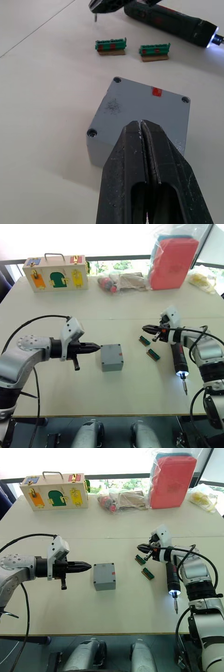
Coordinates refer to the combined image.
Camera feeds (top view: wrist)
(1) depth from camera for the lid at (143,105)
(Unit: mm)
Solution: Approx. 155 millimetres
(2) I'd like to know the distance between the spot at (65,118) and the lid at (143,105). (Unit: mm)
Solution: Approx. 92 millimetres
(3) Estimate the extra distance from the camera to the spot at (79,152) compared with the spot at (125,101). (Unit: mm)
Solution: Approx. 26 millimetres
